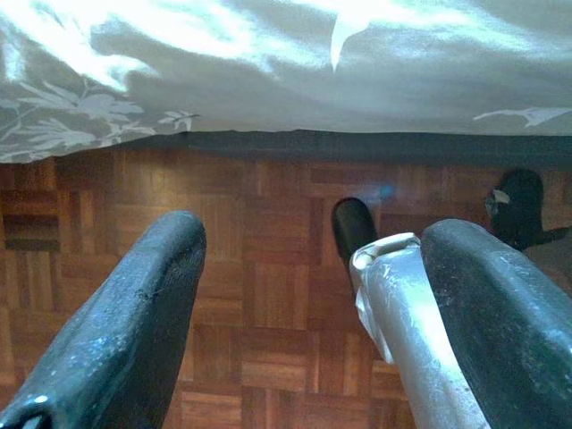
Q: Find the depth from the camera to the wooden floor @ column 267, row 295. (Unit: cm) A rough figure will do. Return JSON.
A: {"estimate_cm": 71}
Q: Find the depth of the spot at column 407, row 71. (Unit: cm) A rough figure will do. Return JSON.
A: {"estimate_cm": 23}
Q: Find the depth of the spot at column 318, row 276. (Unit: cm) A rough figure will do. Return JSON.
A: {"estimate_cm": 69}
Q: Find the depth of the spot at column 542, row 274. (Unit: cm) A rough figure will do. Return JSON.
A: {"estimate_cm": 7}
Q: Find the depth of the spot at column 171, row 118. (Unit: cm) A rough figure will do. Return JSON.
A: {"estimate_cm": 34}
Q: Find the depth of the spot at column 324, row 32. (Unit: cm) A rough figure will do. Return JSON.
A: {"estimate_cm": 22}
